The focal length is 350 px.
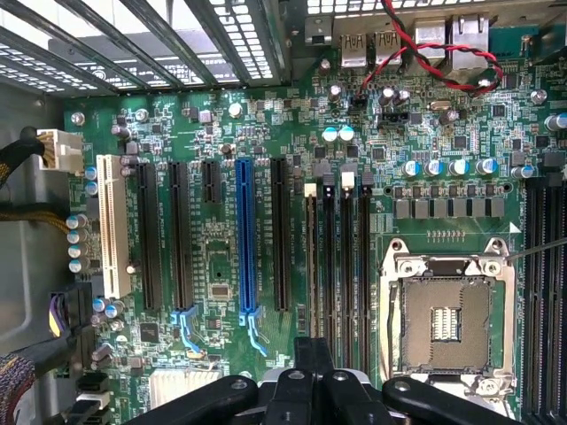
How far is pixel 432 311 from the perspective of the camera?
0.672 feet

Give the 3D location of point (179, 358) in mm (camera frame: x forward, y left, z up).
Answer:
(223, 66, -91)

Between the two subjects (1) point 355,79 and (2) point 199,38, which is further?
(1) point 355,79

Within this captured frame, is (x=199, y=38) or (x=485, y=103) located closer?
(x=199, y=38)

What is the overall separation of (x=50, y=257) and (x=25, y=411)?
8.8cm

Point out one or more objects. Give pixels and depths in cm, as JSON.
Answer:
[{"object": "bare CPU socket", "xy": [446, 314], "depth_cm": 20.4}]

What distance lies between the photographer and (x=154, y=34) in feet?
0.453

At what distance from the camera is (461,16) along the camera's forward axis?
0.164m

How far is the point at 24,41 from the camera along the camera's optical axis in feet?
0.457

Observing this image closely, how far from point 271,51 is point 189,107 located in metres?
0.075

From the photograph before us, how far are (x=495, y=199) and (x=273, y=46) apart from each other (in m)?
0.144

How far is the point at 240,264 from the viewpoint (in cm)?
20.5

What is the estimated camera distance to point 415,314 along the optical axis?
205mm

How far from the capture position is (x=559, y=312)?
19.6cm

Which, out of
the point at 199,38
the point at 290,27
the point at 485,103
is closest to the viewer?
the point at 199,38

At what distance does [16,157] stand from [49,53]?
5.0 cm

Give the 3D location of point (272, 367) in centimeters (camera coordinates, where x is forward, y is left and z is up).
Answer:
(21.8, 0.6, -9.4)

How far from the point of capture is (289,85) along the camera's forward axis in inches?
8.09
